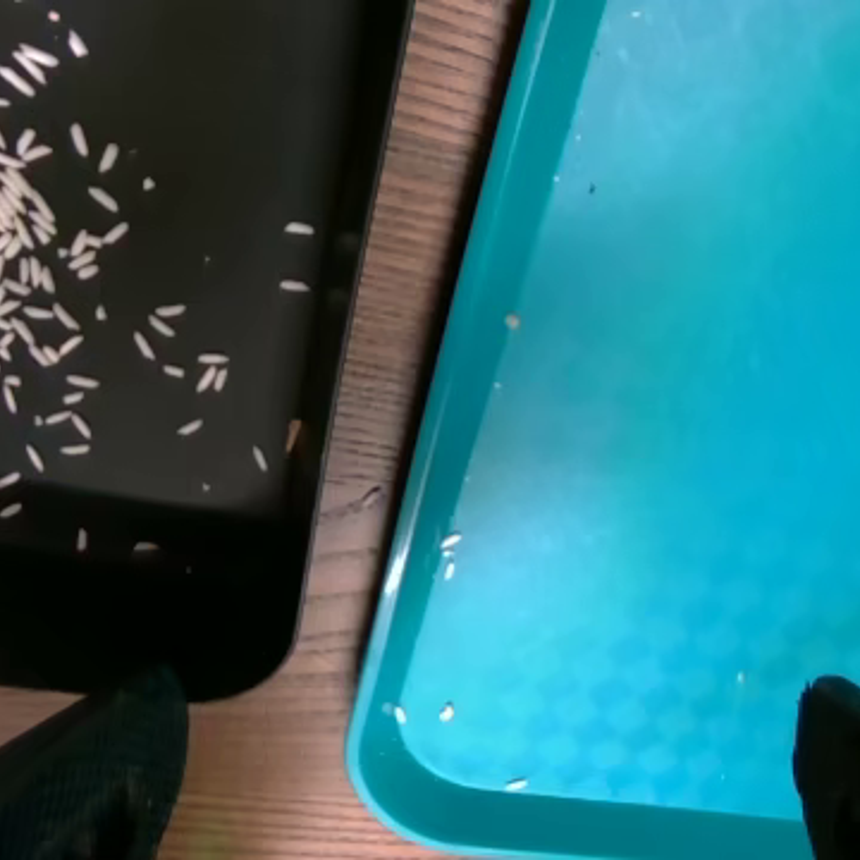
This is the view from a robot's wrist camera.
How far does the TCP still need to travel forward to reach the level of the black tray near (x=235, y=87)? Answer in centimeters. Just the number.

10.7

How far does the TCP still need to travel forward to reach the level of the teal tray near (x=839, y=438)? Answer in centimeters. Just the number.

12.2

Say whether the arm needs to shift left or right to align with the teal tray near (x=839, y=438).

right

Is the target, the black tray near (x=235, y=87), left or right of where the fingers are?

left

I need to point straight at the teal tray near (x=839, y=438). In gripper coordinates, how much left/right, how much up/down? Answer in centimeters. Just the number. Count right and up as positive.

9.7, -2.4

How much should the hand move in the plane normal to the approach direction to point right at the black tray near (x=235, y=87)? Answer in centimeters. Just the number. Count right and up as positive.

-5.4, 6.6

